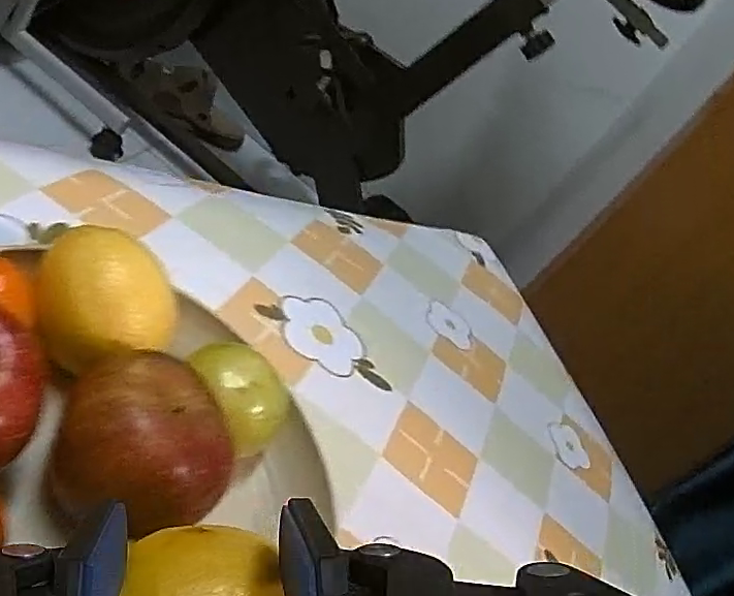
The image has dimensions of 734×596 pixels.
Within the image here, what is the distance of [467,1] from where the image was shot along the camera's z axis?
1322 millimetres

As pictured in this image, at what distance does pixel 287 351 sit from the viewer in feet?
1.302

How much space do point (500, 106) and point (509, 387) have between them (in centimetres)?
99.6

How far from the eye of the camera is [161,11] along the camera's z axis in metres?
1.204

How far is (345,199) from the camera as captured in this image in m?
1.281

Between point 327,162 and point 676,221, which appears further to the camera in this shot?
point 327,162

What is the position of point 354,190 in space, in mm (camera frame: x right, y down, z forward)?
(-18, -176, 1266)

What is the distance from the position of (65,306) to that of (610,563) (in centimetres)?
36.4

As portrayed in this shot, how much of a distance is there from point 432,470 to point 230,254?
0.161 meters

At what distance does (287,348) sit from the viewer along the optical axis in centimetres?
39.9

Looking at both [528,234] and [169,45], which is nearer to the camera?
[169,45]

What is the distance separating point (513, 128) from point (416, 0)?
293mm

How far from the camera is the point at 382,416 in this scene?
1.336 ft

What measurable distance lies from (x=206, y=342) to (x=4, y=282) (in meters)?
0.099

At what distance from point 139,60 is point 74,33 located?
0.442ft

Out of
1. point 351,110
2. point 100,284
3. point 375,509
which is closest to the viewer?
point 100,284

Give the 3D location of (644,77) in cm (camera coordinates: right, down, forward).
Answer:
(51.5, -39.2, 129.9)

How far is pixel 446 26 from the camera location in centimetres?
134.8

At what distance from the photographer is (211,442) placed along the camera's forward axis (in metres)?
0.247

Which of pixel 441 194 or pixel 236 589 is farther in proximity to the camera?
pixel 441 194

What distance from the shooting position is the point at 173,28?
1.219 meters

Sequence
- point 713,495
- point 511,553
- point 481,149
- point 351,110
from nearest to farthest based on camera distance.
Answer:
1. point 511,553
2. point 713,495
3. point 351,110
4. point 481,149

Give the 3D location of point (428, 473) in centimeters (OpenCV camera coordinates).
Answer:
(3.4, 9.1, 40.1)
